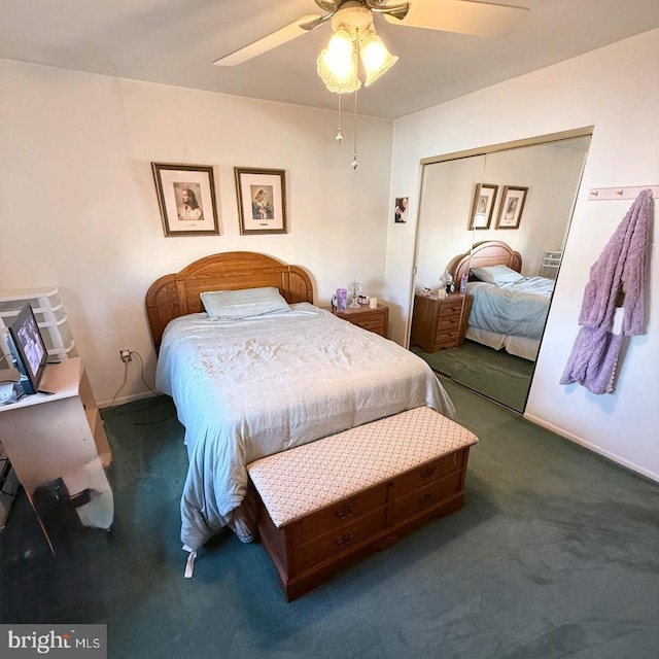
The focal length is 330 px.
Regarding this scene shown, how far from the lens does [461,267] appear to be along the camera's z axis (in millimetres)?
3055

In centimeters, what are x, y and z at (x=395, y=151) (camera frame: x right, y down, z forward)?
(69, -185, 344)

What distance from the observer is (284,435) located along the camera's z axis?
153 cm

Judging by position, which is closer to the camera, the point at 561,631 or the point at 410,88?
the point at 561,631

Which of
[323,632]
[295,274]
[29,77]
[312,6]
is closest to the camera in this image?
[323,632]

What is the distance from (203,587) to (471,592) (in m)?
1.15

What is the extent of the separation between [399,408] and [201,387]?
106 centimetres

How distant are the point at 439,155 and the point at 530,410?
2.31 metres

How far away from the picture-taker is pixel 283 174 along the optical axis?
118 inches

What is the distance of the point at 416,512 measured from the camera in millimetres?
1666

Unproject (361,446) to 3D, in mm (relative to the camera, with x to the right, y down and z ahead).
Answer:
(155, 558, 1577)

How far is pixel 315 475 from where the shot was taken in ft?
4.59

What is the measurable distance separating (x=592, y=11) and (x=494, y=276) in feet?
5.42

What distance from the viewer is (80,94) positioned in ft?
7.28

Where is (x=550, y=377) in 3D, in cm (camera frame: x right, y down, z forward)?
(164, 35, 245)

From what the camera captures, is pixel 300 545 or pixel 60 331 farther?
pixel 60 331

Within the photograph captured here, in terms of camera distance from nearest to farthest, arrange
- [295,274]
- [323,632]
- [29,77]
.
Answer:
[323,632] < [29,77] < [295,274]

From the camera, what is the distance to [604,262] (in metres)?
1.96

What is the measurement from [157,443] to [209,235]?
1709 millimetres

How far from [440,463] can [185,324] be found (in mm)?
2011

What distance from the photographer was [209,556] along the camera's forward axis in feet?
5.13

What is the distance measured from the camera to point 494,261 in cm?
280
